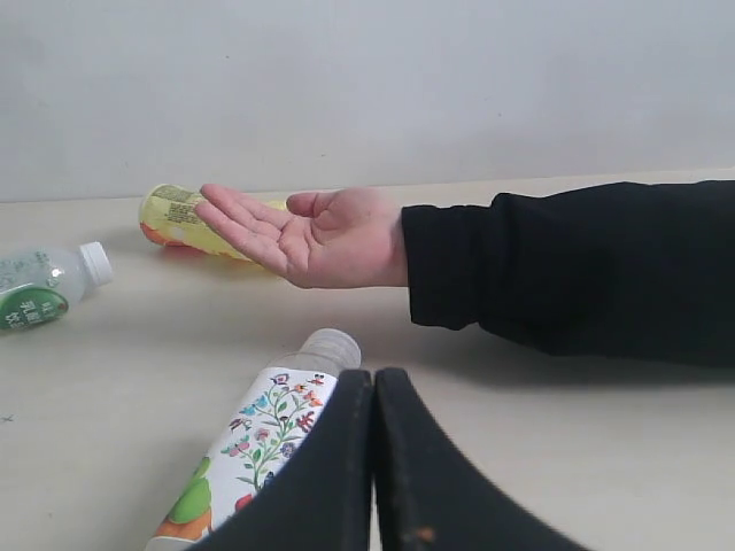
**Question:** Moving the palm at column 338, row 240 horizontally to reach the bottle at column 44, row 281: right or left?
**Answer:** left

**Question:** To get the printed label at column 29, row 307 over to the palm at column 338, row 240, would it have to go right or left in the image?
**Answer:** right

